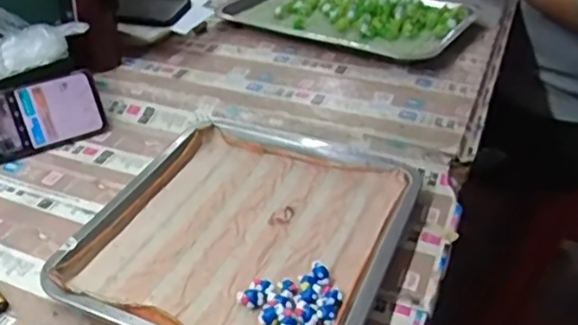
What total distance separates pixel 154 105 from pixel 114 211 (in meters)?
0.183

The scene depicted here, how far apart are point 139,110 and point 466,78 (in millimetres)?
390

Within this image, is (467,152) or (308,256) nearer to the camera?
(308,256)

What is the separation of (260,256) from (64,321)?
181 millimetres

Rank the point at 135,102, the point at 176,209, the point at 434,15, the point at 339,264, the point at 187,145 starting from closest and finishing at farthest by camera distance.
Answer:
the point at 339,264 → the point at 176,209 → the point at 187,145 → the point at 135,102 → the point at 434,15

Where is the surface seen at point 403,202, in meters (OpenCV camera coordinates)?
(0.107, 0.039, 0.601)

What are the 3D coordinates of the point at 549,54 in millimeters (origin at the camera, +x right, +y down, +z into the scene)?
(356, -148, 913)

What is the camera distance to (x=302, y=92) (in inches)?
28.83

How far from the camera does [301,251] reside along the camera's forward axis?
1.808ft

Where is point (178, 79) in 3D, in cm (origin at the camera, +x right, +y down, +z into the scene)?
(-14.0, -10.5, 76.3)

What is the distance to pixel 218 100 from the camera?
0.721 metres

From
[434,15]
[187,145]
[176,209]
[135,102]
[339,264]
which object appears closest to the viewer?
[339,264]

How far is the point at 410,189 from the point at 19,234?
38.0 cm

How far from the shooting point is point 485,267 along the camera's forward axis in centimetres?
137.4

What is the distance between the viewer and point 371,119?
0.682 meters

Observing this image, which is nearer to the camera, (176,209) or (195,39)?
(176,209)

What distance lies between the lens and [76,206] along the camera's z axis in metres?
0.589

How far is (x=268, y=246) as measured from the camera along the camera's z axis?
1.820ft

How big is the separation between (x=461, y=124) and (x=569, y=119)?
1.151 ft

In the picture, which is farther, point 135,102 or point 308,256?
point 135,102

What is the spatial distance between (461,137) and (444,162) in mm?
41

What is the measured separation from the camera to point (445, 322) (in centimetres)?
145.7

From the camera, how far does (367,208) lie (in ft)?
1.991
